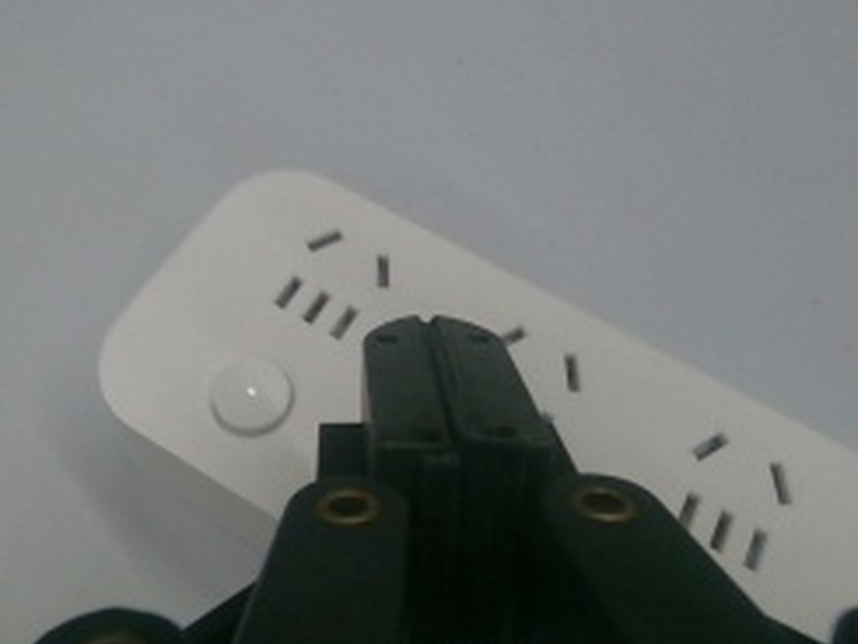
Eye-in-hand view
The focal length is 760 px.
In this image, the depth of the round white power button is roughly 5.4 inches.
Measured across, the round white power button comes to 0.6 inches.
